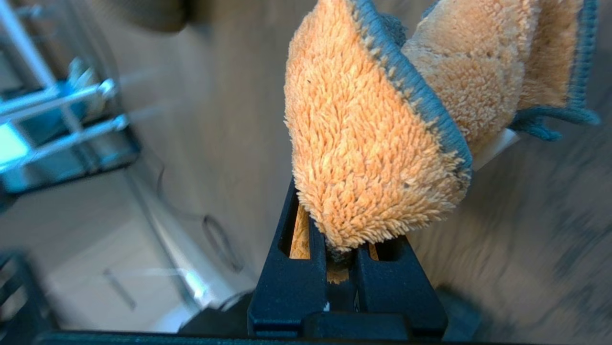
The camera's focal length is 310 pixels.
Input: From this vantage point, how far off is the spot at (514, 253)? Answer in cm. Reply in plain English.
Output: Its depth is about 26.2 cm.
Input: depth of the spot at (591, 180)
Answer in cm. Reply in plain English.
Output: The camera is 19.2 cm from the spot at (591, 180).
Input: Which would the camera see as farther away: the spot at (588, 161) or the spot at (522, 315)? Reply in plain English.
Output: It's the spot at (522, 315).
